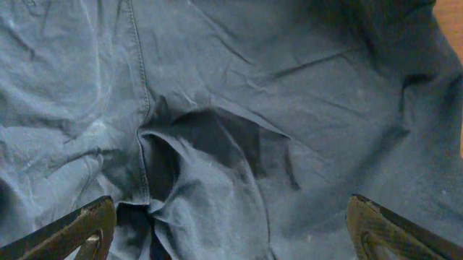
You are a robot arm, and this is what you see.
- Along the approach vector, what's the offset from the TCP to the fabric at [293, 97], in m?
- 0.133 meters
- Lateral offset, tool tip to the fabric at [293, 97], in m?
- 0.057 meters right
